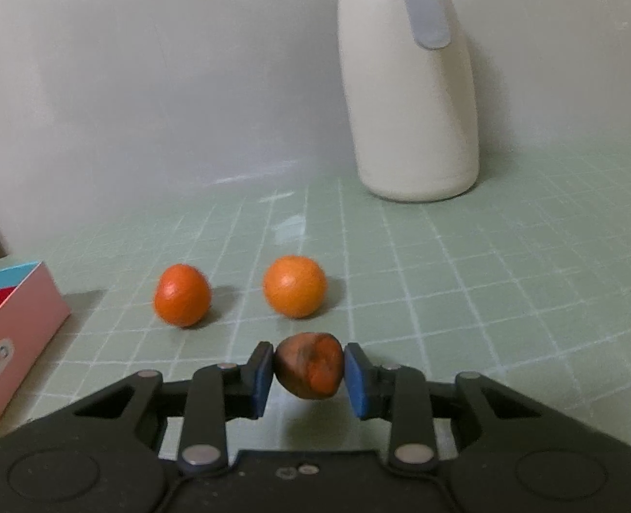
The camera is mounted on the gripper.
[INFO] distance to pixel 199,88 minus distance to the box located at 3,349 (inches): 8.3
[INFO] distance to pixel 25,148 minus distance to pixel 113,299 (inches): 6.1
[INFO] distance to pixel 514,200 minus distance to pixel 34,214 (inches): -8.0
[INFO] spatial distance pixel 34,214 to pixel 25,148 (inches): 4.9
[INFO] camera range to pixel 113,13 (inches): 13.4
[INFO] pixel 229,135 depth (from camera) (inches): 16.8
